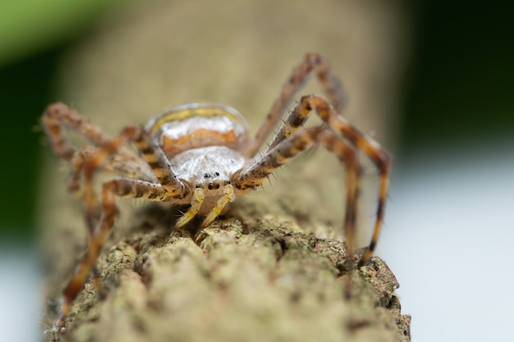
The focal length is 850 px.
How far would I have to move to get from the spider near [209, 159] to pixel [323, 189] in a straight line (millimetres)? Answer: 11 millimetres
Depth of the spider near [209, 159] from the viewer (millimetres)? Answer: 57 millimetres
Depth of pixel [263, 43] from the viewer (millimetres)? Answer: 80 millimetres
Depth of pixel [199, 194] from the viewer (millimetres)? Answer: 53 millimetres
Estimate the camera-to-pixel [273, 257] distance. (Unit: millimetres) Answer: 47 millimetres
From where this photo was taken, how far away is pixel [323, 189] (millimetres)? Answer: 64 millimetres
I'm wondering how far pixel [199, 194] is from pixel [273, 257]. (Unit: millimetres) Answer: 9 millimetres
